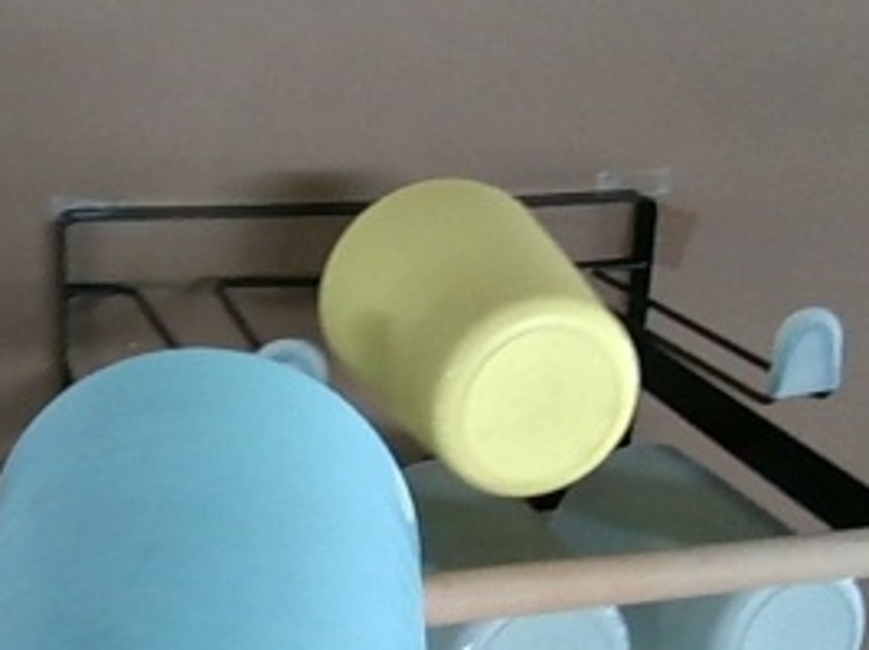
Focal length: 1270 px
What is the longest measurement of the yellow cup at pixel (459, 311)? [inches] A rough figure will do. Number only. 4
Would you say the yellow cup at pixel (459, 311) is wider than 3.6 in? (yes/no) no
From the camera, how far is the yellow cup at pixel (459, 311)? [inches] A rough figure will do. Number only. 13
